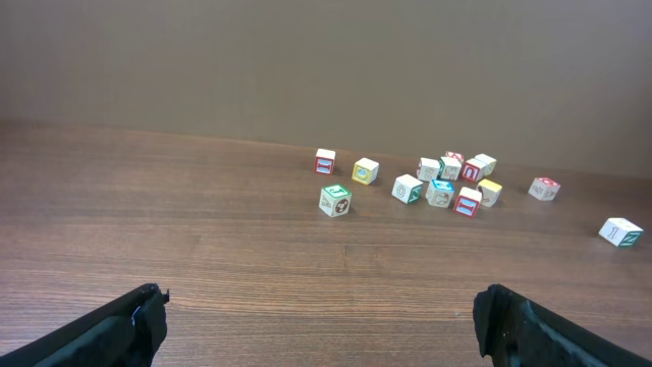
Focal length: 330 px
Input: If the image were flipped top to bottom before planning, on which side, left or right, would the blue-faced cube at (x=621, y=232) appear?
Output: right
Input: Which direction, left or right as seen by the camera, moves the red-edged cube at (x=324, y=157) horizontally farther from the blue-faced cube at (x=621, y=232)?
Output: left
